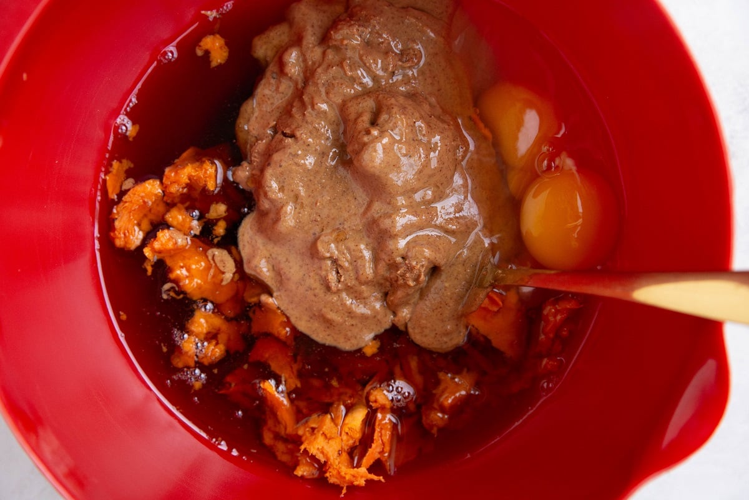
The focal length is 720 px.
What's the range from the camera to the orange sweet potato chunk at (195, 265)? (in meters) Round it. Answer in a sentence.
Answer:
From where the picture was taken, the orange sweet potato chunk at (195, 265) is about 0.26 m away.
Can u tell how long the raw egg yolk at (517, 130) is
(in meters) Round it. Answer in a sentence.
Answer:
The longest side of the raw egg yolk at (517, 130) is approximately 0.04 m.
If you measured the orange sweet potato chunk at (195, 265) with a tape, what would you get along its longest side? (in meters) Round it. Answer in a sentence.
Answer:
In real life, the orange sweet potato chunk at (195, 265) is about 0.04 m long.
